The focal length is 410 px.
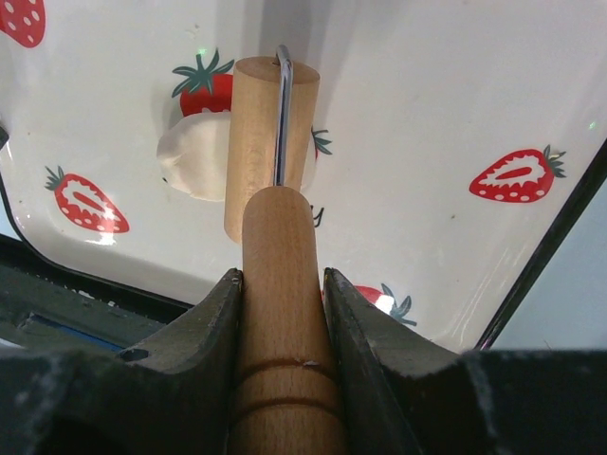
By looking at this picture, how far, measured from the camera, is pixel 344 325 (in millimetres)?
99

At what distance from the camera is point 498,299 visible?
25.6cm

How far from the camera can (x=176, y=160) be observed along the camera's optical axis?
23.4cm

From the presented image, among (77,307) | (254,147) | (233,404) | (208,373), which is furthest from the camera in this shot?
(77,307)

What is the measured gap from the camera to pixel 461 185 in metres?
0.225

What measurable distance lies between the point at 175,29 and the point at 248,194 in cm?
9.9

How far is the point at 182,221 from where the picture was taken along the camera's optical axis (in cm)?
28.3

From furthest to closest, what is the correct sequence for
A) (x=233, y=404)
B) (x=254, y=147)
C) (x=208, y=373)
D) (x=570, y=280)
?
(x=570, y=280)
(x=254, y=147)
(x=233, y=404)
(x=208, y=373)

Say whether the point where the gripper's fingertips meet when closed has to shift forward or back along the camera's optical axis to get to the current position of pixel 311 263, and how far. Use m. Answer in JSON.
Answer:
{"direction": "back", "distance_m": 0.020}

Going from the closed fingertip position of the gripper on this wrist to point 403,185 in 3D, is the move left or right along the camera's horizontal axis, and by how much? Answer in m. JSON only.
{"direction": "right", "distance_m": 0.062}

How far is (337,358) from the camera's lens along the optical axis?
111mm

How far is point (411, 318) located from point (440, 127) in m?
0.137

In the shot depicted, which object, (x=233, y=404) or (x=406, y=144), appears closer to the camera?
(x=233, y=404)

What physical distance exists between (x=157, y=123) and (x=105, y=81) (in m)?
0.038

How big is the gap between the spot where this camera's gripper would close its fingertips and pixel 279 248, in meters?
0.024

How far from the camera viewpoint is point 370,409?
7.6cm

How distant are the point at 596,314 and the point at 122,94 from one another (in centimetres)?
31.6

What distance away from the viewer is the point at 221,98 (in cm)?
22.7

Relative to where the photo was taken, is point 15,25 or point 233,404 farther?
point 15,25

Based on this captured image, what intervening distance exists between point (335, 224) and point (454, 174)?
0.075 meters

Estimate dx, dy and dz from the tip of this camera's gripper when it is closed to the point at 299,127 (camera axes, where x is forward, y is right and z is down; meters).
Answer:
(0.030, 0.004, -0.062)

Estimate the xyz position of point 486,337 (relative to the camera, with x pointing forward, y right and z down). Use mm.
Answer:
(270, 119, 72)

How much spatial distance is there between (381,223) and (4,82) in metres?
0.254

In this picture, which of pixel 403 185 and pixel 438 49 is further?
pixel 403 185

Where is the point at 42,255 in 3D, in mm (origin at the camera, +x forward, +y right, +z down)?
(315, -208, 22)

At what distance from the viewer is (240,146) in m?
0.188

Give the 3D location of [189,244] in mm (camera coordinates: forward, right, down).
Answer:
(293, -83, 12)
